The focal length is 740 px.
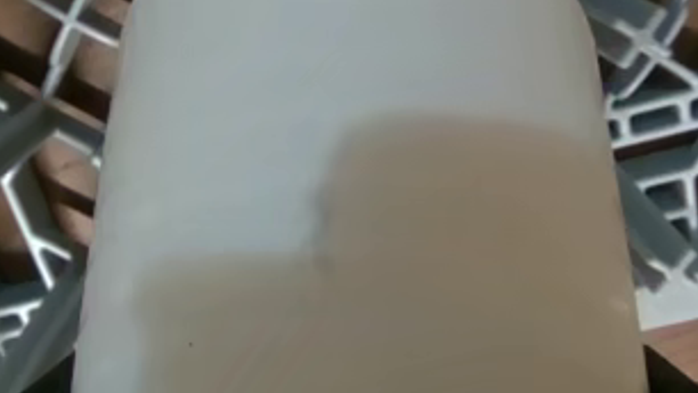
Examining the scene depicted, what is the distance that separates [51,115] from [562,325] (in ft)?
0.647

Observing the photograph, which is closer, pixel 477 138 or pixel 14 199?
pixel 477 138

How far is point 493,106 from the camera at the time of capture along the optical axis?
7.8cm

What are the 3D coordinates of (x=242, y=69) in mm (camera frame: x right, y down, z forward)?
(-11, -13, 78)

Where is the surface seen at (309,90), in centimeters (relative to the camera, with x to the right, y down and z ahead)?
(-0.4, -1.1, 7.5)

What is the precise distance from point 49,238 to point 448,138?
0.203 meters

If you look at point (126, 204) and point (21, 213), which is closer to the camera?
point (126, 204)

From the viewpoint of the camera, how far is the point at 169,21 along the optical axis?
0.087 metres

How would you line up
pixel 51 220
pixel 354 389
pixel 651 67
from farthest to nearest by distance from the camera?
pixel 51 220, pixel 651 67, pixel 354 389

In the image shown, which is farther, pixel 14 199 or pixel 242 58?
pixel 14 199

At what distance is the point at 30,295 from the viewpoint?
0.256 metres

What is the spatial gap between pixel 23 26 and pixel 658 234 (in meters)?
0.199

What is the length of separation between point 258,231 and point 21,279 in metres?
0.225

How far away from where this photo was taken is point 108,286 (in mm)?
80

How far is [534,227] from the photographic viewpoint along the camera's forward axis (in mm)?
76

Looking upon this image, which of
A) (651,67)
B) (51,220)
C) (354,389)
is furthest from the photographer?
(51,220)

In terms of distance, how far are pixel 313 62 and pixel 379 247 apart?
2.1cm

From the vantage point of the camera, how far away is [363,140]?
0.239 ft

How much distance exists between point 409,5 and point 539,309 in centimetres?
3.4

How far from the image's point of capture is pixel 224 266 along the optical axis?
71 mm

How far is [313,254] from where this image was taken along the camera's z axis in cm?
6.9

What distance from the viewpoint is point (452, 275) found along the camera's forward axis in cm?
7.0

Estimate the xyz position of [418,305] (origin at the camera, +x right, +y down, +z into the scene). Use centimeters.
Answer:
(0.6, 1.0, 6.8)
